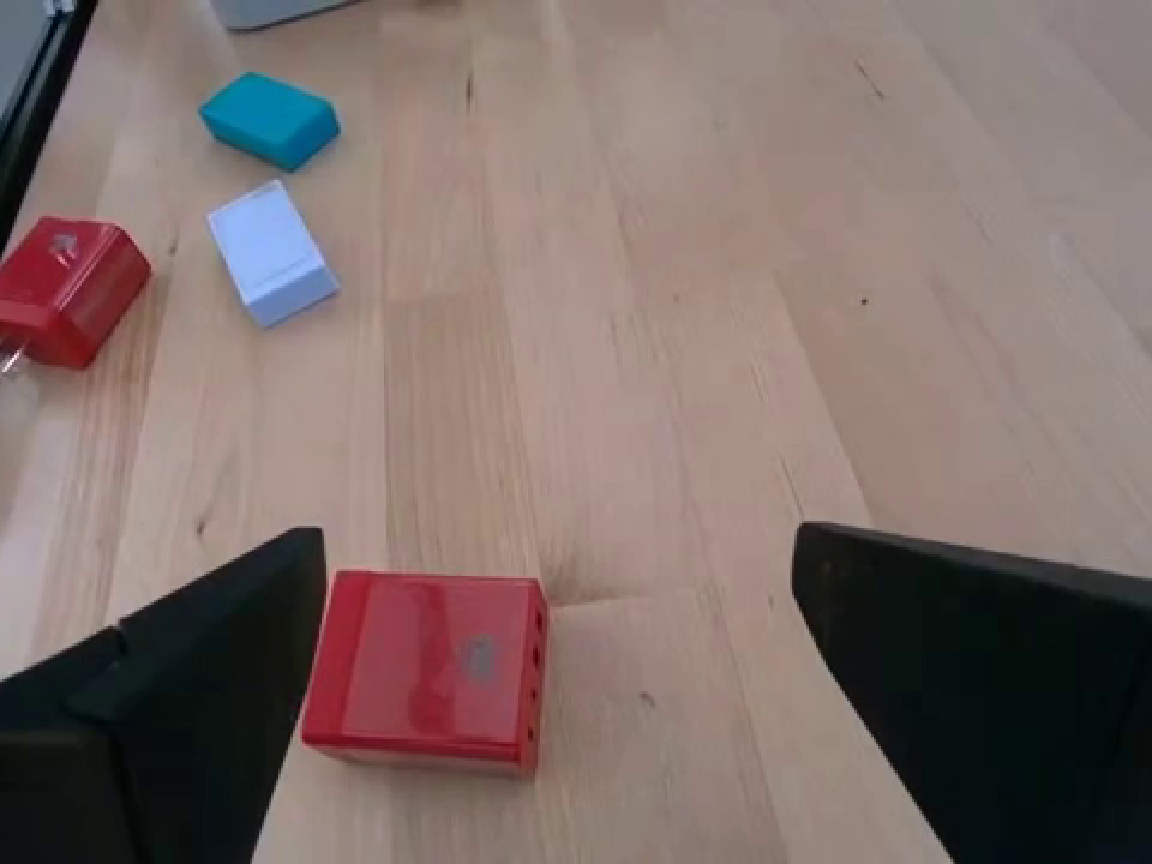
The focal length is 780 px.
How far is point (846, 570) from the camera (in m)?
0.094
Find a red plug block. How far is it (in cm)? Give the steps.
Pixel: (63, 286)
Edges: (14, 351), (116, 226)
Span in the image = sqrt((116 - 14)^2 + (351 - 226)^2) = 161 px
Real span: about 6.4 cm
Depth = focal length * real span / span in the image = 780 * 6.4 / 161 = 31.0 cm
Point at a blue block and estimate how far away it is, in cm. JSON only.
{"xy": [267, 118], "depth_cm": 35.8}
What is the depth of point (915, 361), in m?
0.244
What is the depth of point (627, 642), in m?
0.213
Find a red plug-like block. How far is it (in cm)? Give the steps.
Pixel: (433, 644)
Edges: (418, 765), (434, 576)
Span in the image = sqrt((434 - 418)^2 + (765 - 576)^2) = 190 px
Real span: about 4.5 cm
Depth = focal length * real span / span in the image = 780 * 4.5 / 190 = 18.5 cm
